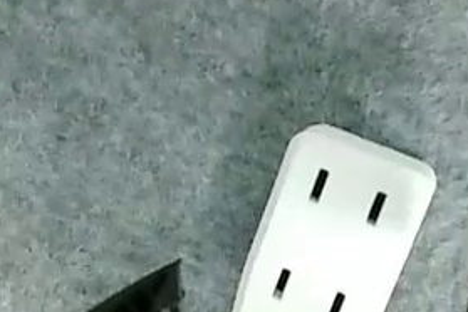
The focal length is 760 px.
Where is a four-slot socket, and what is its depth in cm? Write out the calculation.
Position in the image: (334, 255)
Edges: (253, 238), (391, 291)
Size in pixels = √((391 - 253)² + (291 - 238)²) = 148 px
Actual size ≈ 3.2 cm
Distance from the camera = focal length × actual size / size in pixels = 760 × 3.2 / 148 = 16.4 cm
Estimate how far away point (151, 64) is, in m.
0.195
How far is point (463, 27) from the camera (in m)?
0.174
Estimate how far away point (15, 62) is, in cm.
20.6
